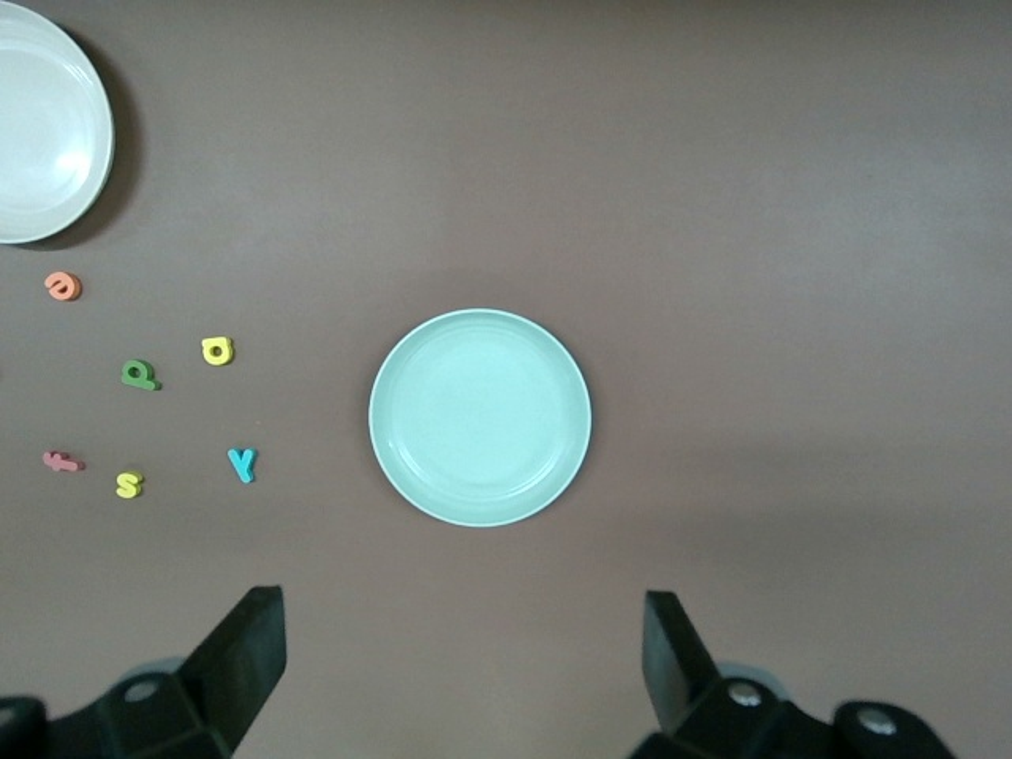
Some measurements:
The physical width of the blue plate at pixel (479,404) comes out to 7.8 inches.
